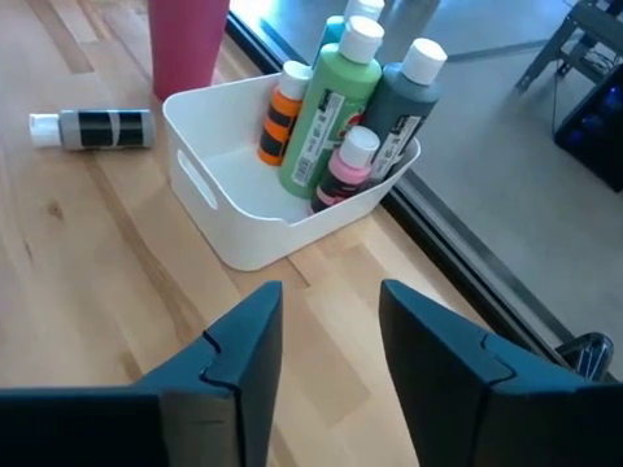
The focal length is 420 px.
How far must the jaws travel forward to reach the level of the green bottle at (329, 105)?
Around 9.5 in forward.
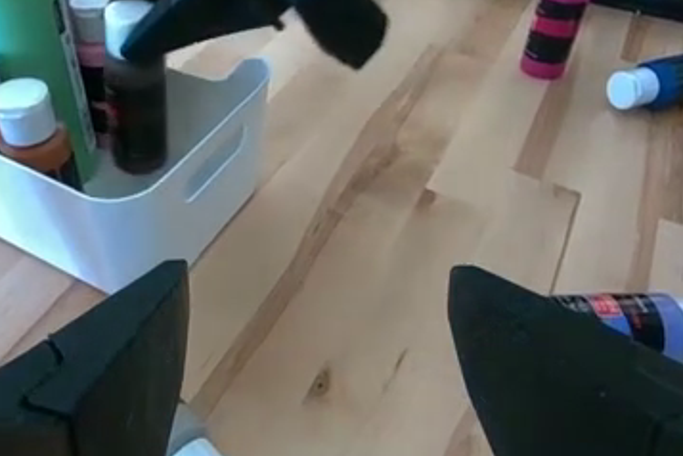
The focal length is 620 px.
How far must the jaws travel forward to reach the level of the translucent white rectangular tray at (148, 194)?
Around 6.1 in forward.
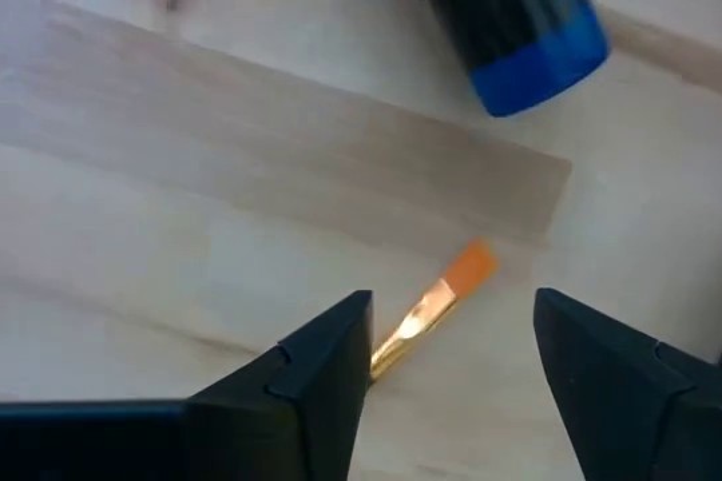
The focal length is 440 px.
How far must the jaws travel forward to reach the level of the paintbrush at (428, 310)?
Around 1.4 in forward.
